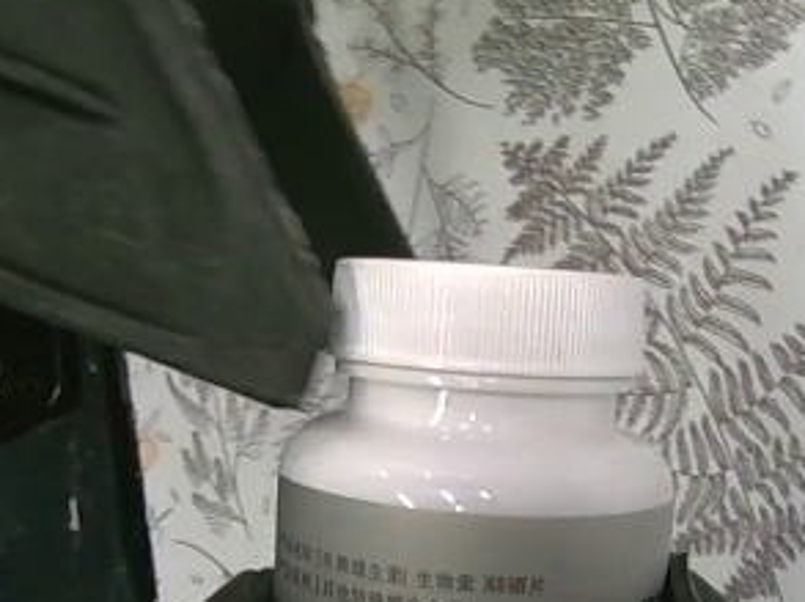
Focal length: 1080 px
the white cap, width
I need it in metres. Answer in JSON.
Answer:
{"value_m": 0.011}
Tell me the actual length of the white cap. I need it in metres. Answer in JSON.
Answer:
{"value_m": 0.035}
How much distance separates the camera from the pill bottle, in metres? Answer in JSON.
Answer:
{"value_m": 0.115}
